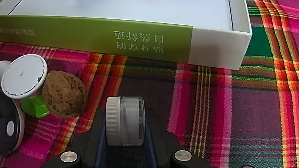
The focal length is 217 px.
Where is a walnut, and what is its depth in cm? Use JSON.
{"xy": [64, 94], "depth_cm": 11.8}
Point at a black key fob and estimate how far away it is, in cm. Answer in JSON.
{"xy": [3, 127], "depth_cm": 12.1}
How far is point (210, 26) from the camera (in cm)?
16.8
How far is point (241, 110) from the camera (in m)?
0.120
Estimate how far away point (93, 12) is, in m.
0.203
